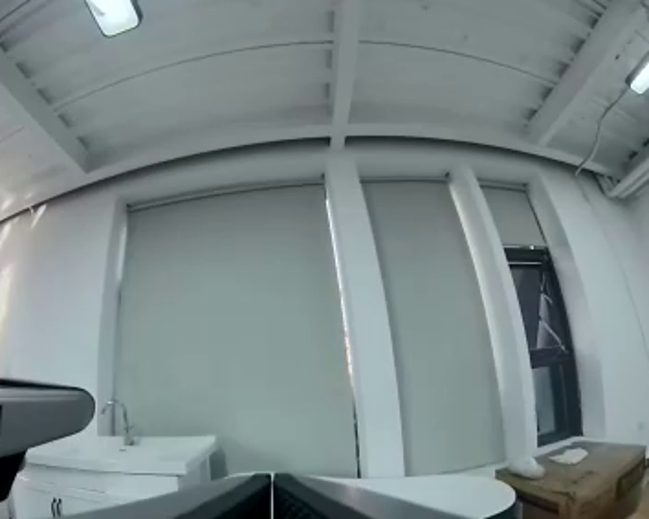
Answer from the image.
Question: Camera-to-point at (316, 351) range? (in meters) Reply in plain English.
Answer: The point at (316, 351) appears at a camera distance of 1.61 metres.

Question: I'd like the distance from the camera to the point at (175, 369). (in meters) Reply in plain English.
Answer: The camera sees the point at (175, 369) at a depth of 1.44 metres.

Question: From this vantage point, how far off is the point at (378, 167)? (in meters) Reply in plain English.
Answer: The picture puts the point at (378, 167) at a depth of 2.20 metres.

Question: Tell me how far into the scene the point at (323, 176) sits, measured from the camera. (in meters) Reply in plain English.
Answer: The point at (323, 176) has a depth from the camera of 2.18 metres.

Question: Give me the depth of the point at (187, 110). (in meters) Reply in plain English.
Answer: In camera coordinates, the point at (187, 110) has a depth of 1.79 metres.

